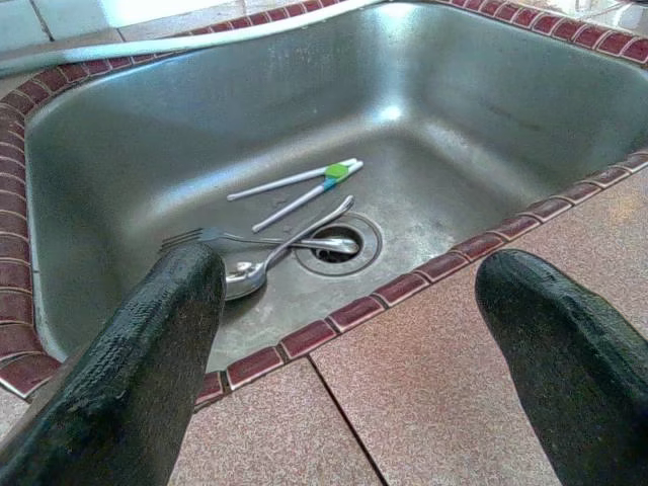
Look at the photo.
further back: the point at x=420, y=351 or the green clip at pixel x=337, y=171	The green clip at pixel x=337, y=171.
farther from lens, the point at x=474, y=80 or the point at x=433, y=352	The point at x=474, y=80.
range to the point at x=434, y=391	120 mm.
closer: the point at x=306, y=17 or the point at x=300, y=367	The point at x=300, y=367.
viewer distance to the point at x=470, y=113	427 mm.
